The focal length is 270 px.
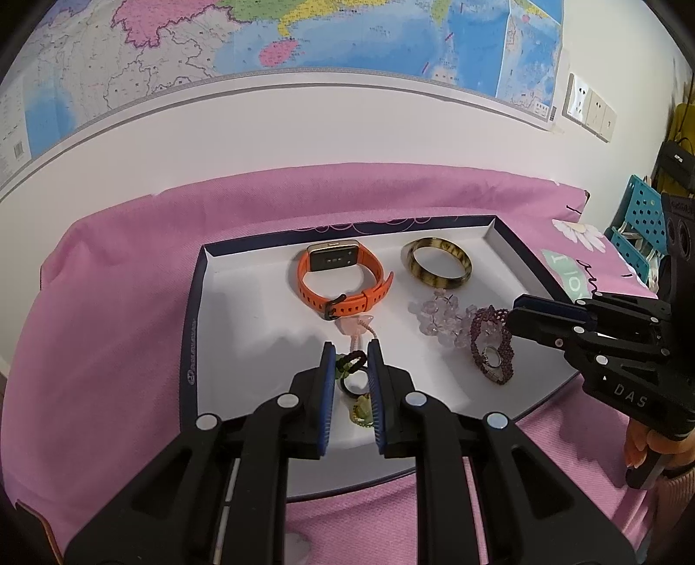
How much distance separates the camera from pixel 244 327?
17.8 cm

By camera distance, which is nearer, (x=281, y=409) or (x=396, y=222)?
(x=281, y=409)

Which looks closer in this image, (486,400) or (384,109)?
(486,400)

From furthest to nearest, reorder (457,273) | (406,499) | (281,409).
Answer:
1. (457,273)
2. (406,499)
3. (281,409)

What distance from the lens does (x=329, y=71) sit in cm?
20.9

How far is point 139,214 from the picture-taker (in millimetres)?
228

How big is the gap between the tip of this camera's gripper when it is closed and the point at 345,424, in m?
0.050

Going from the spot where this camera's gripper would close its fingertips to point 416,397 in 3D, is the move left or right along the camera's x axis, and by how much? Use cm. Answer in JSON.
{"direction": "right", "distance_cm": 2.2}

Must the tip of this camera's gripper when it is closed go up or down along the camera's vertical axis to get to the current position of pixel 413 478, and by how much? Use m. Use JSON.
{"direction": "down", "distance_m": 0.077}

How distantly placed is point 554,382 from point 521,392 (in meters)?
0.039

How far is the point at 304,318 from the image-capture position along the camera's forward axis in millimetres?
189

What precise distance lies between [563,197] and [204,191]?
1.999 ft

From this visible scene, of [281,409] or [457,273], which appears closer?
[281,409]

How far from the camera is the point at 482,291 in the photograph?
0.723 feet

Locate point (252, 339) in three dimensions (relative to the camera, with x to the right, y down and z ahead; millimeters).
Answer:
(-67, 40, 173)

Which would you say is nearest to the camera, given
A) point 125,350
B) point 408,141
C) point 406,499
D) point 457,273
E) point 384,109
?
point 406,499

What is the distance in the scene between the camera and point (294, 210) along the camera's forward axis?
0.936 ft

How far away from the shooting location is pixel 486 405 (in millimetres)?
148

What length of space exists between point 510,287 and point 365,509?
0.742 feet

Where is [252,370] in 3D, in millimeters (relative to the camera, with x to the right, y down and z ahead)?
(-63, 58, 157)

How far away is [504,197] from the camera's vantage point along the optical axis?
352 mm

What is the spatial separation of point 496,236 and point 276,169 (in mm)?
255

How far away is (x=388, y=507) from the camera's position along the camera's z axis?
10.4cm

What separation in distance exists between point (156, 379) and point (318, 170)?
0.254m

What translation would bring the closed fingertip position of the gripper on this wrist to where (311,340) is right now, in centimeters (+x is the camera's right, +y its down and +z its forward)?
(-2.5, 0.5, 4.7)

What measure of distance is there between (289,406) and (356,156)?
0.283 metres

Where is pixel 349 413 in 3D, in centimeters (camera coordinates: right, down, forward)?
(0.0, 7.8, 14.4)
